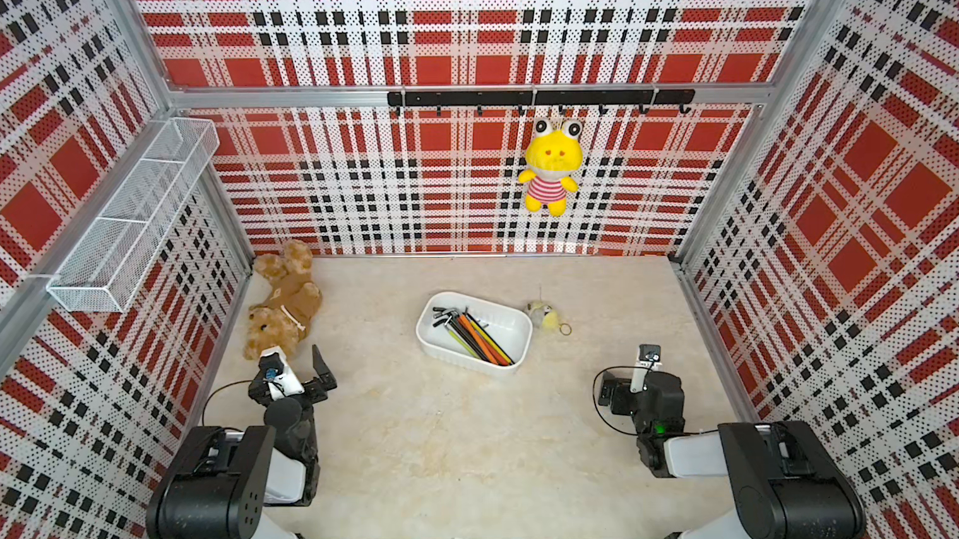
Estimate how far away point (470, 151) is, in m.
1.049
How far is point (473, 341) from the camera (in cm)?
105.1
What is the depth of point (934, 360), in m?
0.638
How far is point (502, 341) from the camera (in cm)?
107.1
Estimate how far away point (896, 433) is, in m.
0.694
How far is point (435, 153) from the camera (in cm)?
105.0
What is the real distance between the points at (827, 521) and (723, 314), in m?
0.758
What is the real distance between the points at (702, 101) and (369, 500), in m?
1.031
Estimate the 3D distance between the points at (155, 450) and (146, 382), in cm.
13.6
